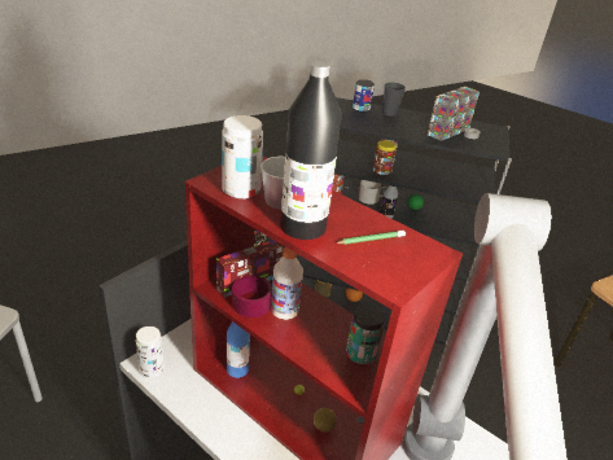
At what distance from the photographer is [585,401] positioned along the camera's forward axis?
240.9 centimetres

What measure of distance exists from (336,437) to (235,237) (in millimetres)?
546

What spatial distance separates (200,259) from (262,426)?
0.45 m

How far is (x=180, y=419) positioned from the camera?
4.490 feet

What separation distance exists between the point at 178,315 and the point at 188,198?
552 mm

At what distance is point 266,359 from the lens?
5.044 feet

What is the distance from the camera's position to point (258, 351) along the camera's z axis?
5.110ft

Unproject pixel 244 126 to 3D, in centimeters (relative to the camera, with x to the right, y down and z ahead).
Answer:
(-11.9, -19.6, 105.6)

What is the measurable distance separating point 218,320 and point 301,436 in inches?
14.18

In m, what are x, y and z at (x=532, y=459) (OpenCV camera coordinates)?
(0.287, 0.294, 0.731)

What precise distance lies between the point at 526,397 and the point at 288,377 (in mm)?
813

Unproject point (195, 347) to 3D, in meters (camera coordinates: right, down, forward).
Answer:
(-0.293, 0.309, 1.439)

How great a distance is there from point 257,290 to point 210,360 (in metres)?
0.32

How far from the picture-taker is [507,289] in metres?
0.89

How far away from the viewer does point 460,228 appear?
234.3cm

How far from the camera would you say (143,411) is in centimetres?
168.2

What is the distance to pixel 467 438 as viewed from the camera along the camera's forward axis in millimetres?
1413

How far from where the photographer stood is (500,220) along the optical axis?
95.2cm
